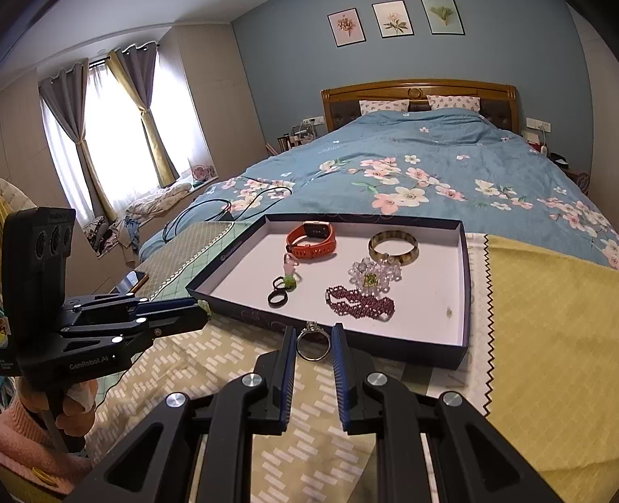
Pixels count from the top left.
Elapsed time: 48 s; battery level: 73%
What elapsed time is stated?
48 s
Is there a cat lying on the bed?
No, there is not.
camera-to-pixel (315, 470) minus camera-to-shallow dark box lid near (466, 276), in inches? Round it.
-3 in
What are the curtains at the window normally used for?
Curtains are normally used to block light and provide privacy.
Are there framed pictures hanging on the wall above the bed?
Yes, framed pictures hang on the wall above the bed.
